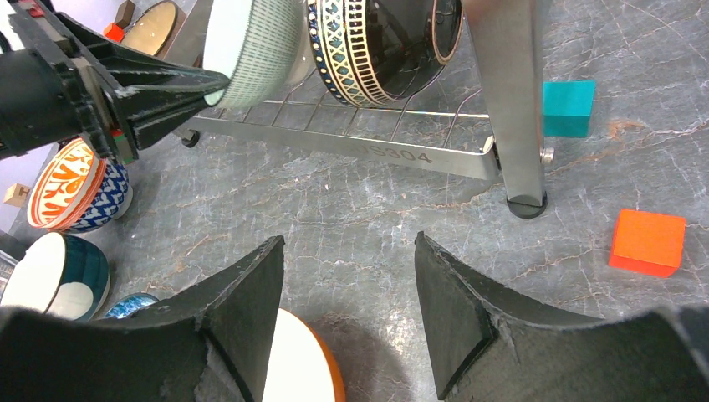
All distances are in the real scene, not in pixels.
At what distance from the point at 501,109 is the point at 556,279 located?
11.6 cm

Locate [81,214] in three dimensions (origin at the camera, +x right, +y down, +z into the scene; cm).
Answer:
(-29.4, 1.4, 38.8)

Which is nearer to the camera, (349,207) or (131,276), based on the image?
(349,207)

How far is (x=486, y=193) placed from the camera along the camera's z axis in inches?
9.64

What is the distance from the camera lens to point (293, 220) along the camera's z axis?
31.7cm

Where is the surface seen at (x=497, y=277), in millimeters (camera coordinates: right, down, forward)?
(89, 46, 222)

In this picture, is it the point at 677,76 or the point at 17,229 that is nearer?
the point at 677,76

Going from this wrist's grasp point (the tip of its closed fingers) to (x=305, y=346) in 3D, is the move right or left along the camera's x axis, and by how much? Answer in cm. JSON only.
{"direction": "left", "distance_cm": 2.6}

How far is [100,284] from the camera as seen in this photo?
38.2 centimetres

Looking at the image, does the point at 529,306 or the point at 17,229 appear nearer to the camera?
the point at 529,306

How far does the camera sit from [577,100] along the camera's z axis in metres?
0.21

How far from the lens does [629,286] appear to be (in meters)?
0.19

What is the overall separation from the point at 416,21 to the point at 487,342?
17.4 cm

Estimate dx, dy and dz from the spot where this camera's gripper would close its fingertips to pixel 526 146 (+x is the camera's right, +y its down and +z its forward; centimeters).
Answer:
(8.1, -4.2, 1.6)

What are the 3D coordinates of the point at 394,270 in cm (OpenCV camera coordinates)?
(2.9, 4.8, 25.6)

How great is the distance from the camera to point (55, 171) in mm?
446

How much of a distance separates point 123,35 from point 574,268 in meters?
0.82

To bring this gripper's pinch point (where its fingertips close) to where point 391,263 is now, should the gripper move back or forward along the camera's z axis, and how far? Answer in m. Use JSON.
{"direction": "forward", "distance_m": 0.109}

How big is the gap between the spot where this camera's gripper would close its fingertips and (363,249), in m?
0.13

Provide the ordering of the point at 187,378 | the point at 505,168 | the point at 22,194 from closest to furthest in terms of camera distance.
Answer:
the point at 187,378 < the point at 505,168 < the point at 22,194

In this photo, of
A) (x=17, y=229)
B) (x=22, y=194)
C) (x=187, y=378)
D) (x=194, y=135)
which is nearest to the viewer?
(x=187, y=378)

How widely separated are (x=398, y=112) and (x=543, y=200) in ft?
0.45

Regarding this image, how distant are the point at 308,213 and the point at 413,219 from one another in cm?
9.6

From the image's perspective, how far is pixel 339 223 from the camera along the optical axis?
0.960ft

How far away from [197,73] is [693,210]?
323 millimetres

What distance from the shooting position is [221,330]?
77 millimetres

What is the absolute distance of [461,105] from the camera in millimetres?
278
